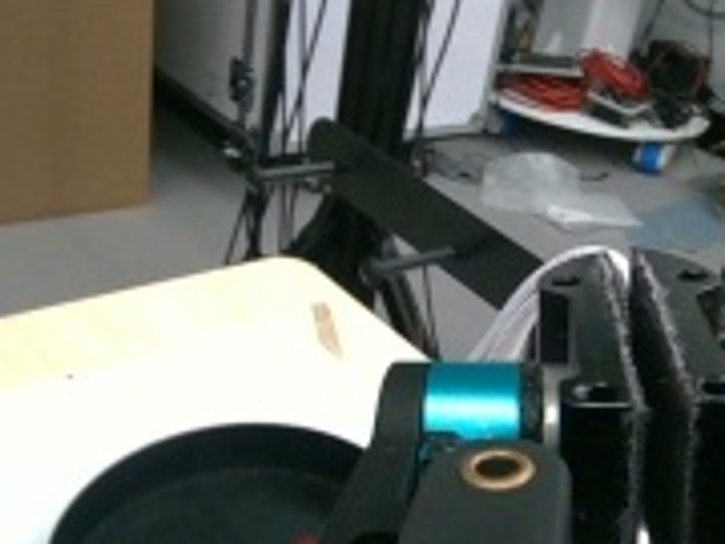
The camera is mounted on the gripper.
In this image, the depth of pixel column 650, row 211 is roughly 2.54 meters.
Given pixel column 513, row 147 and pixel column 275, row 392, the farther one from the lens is pixel column 513, row 147.
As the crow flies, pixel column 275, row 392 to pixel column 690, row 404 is 0.44 meters.
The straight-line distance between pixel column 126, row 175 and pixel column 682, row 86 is 1.98 meters.
